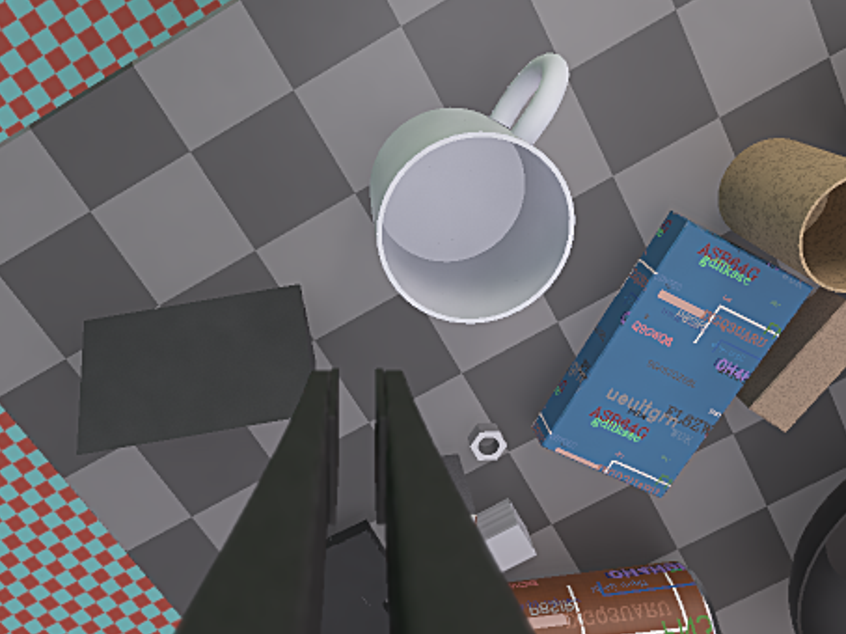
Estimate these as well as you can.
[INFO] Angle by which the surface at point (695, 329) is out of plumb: 90°
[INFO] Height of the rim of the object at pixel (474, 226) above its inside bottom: 0.064 m
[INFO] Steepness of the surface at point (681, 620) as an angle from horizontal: 53°
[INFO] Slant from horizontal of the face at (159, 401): 53°
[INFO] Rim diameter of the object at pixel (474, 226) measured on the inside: 0.070 m
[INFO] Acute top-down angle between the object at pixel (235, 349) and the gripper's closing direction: 10°
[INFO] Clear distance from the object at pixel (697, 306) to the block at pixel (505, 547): 0.042 m
